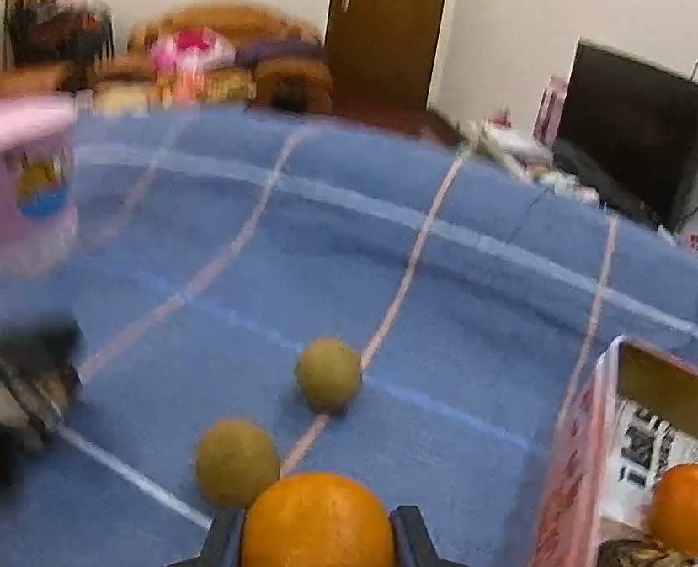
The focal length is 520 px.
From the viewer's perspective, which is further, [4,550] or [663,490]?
[663,490]

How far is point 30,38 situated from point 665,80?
3.822 meters

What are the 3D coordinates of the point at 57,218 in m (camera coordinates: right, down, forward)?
(-0.158, -0.043, 0.254)

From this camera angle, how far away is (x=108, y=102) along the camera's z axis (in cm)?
188.7

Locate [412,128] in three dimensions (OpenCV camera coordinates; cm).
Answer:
(47.6, -117.7, 375.9)

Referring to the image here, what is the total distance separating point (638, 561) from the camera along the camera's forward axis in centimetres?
12.2

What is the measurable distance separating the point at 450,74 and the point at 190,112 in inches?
154.42

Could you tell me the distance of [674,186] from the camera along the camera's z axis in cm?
125.2

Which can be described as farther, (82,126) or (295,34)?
(295,34)

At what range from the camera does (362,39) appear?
12.665ft

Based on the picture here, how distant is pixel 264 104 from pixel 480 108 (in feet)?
4.446

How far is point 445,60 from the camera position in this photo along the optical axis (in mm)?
3906

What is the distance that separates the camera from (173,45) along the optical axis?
2.987 m

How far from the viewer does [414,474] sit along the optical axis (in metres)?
0.171

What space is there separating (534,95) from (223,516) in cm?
278.9

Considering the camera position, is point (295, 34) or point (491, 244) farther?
point (295, 34)

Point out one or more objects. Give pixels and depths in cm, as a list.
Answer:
- pink tin box (569, 506): 13.2 cm

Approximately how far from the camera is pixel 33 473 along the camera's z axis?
0.466 feet
